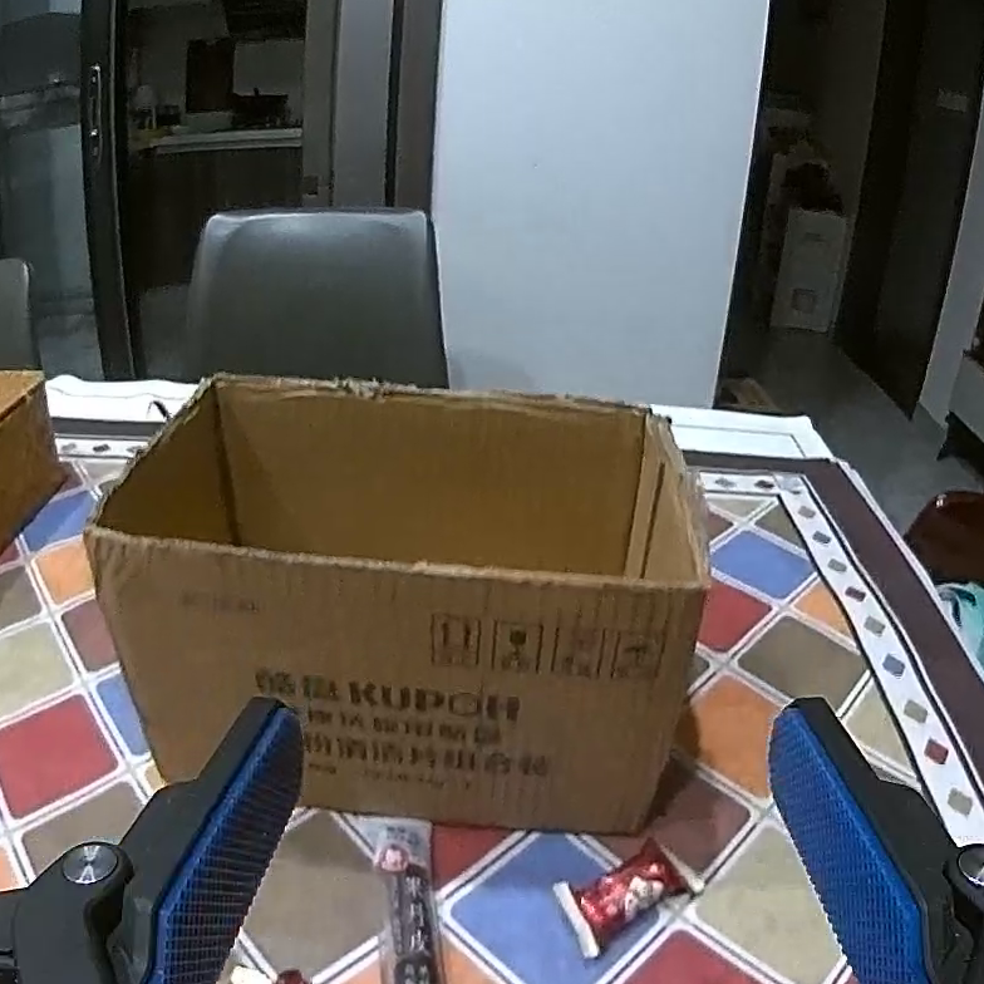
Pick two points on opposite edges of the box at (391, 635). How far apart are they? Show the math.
Real span ~ 20.4 cm
Edge pixels: (376, 815), (412, 387)
Span in pixels = sqrt((412 - 376)**2 + (815 - 387)**2) = 430 px
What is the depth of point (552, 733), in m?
0.290
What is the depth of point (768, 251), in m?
3.427
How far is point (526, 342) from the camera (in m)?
1.523
